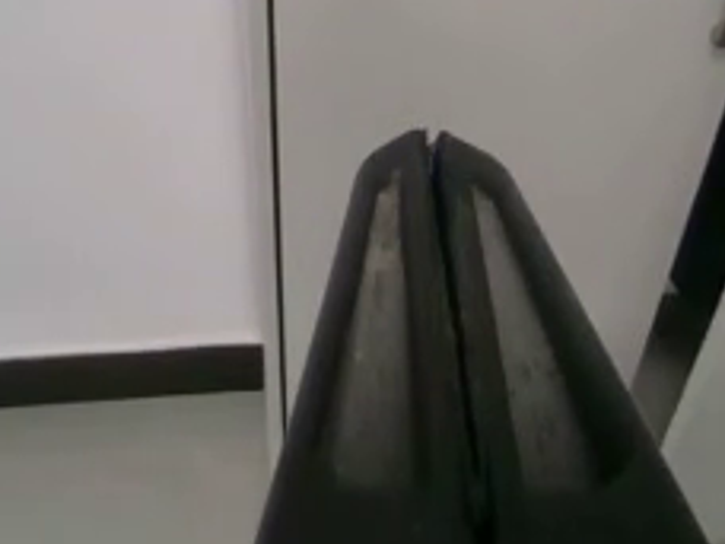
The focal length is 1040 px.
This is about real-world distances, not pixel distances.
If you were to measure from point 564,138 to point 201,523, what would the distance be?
0.574m

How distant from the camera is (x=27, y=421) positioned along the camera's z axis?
3.261ft

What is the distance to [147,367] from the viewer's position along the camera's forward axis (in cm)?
99.4

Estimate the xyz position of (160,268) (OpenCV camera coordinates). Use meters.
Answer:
(-0.177, -0.004, 0.914)

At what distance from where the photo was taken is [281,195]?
49.9 centimetres

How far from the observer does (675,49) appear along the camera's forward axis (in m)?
0.489

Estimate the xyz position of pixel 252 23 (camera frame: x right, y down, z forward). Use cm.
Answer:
(-4.5, -10.2, 42.3)

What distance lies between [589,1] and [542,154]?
0.288 ft

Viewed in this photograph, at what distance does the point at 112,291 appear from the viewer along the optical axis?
926mm

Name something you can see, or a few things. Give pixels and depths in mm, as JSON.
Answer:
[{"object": "cabinet", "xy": [510, 42], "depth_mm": 463}]

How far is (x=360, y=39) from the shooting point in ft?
1.453

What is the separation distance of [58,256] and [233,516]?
281mm

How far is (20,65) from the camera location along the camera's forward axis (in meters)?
0.739

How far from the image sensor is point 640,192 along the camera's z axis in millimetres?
559

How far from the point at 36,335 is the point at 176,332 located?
0.126 metres
